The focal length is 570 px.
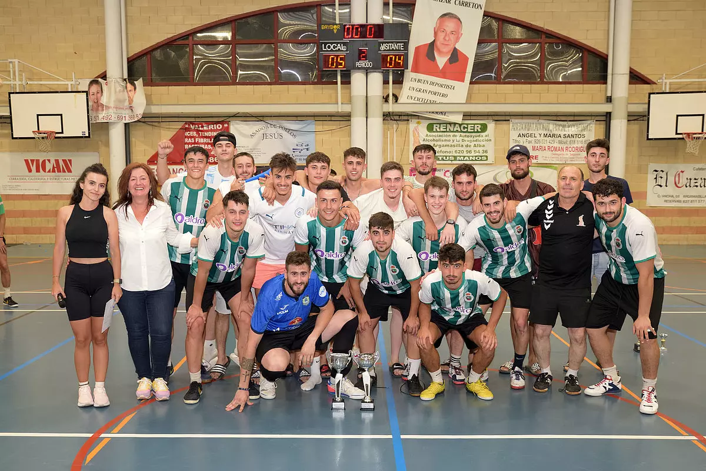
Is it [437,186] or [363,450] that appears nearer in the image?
[363,450]

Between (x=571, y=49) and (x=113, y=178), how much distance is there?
13.8 meters

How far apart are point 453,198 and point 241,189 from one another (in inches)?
91.9

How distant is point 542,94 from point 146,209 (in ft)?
46.1

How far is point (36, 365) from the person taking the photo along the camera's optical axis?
631cm

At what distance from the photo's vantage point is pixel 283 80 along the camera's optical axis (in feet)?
54.8

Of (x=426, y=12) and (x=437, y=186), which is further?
(x=426, y=12)

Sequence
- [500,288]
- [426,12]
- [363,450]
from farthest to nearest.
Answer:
[426,12] → [500,288] → [363,450]

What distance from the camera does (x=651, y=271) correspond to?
4969 mm

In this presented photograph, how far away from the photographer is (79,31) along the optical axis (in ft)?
54.8

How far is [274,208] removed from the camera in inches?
230

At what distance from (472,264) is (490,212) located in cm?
60

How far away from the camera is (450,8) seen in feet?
51.8

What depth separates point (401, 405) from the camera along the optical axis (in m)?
5.19

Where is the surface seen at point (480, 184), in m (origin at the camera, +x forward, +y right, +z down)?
(16.59, 3.74, -1.49)

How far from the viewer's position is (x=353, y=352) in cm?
641

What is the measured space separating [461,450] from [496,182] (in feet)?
43.6

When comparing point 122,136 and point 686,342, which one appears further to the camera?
point 122,136

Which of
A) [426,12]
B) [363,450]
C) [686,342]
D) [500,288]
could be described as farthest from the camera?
[426,12]

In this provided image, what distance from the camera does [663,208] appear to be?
1684 cm

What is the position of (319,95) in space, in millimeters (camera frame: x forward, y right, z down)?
(16578, -987, -4077)

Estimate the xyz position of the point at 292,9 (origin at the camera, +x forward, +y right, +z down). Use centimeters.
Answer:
(1656, -178, -659)

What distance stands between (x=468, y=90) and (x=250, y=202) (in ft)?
39.7
